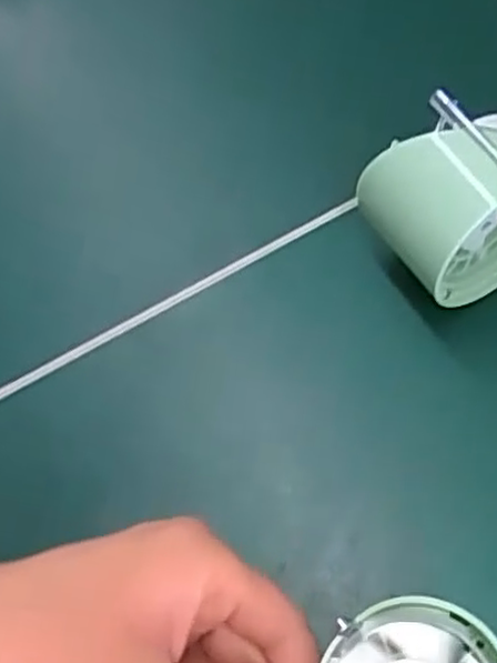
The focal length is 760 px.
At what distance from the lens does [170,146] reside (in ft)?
1.956

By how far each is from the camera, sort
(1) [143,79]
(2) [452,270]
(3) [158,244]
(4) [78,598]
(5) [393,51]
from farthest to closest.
(3) [158,244] > (1) [143,79] > (5) [393,51] > (2) [452,270] > (4) [78,598]

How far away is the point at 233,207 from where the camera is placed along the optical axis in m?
0.616

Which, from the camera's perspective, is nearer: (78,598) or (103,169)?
(78,598)

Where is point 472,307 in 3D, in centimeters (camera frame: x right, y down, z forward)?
(9.2, -1.0, 31.1)

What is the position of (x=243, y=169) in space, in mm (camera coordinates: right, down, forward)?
(-1, -115, 600)

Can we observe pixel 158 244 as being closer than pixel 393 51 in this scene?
No

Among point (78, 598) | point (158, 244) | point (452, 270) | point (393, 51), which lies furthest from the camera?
point (158, 244)

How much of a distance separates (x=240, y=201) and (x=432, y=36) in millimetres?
200

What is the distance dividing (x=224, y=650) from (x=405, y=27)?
0.369 metres

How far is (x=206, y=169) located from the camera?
0.602 m

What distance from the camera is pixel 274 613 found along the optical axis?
0.234 metres

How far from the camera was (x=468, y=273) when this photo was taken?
308 mm

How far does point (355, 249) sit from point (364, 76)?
229 mm

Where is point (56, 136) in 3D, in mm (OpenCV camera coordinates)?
(-127, -127, 580)

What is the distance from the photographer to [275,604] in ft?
0.768

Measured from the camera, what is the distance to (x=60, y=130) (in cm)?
58.0

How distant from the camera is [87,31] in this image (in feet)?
1.780

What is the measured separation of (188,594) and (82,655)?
0.033 meters

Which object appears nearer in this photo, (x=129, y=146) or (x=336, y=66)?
(x=336, y=66)

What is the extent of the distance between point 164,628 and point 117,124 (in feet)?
1.443

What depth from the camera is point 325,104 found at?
54.8 centimetres

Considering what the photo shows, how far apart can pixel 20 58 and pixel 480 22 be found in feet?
0.932
